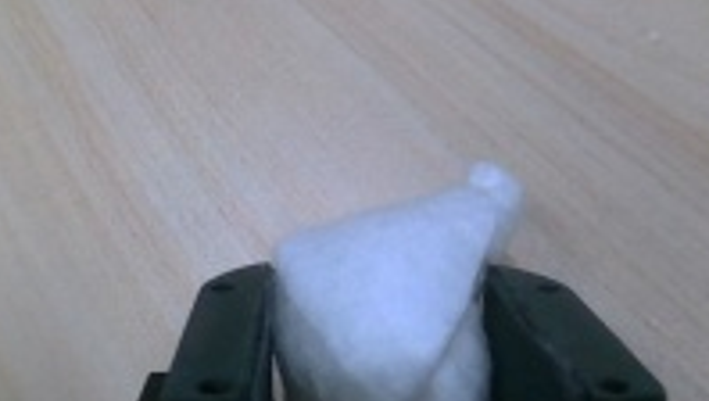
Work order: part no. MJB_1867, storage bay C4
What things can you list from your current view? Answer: Dark gripper fingers, a pale soft item, a wood-grain surface
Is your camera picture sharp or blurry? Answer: Blurry
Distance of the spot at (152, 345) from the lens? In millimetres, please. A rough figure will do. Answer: 120
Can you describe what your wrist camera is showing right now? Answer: I see a soft, pale, whitish-grey item held between the two dark fingers of my gripper. Behind it is a light wood-grain surface that fills the rest of the view.
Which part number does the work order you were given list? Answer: MJB_1867
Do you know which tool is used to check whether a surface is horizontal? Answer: A spirit level
